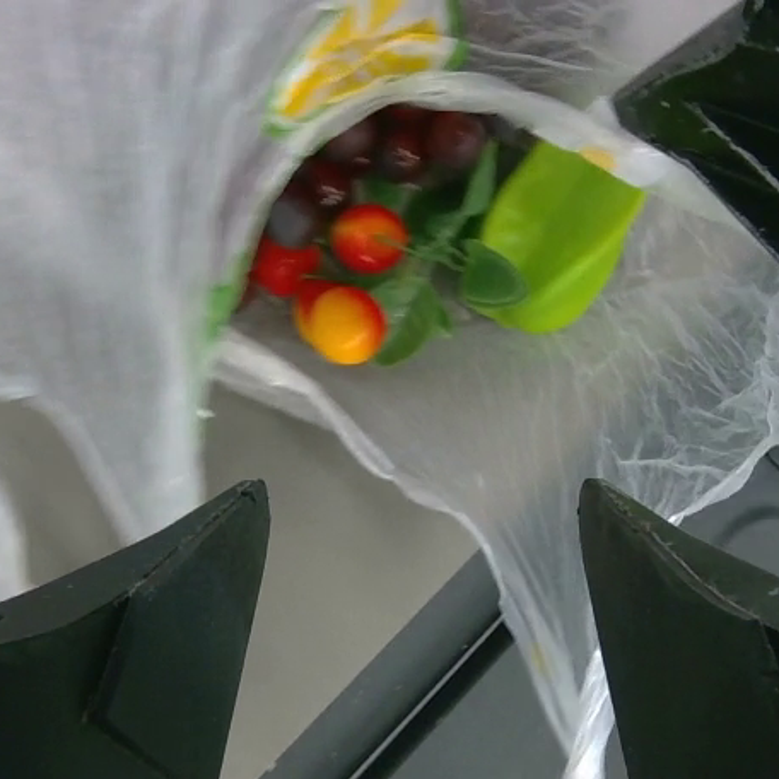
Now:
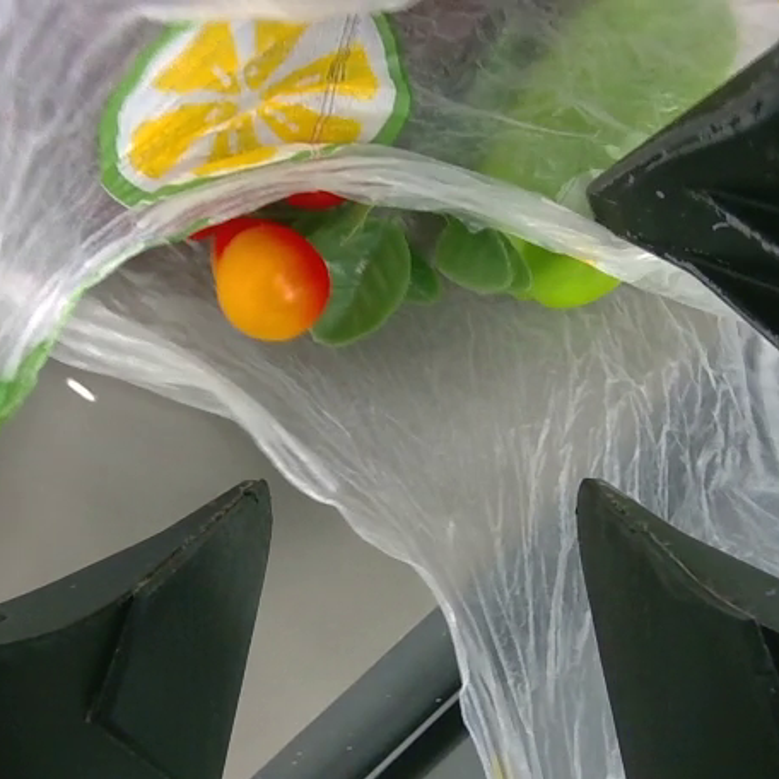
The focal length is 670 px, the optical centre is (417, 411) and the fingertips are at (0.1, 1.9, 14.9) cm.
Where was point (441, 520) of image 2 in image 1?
[472, 476]
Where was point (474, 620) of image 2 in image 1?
[505, 546]
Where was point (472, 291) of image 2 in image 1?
[485, 318]
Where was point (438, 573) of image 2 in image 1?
[473, 515]
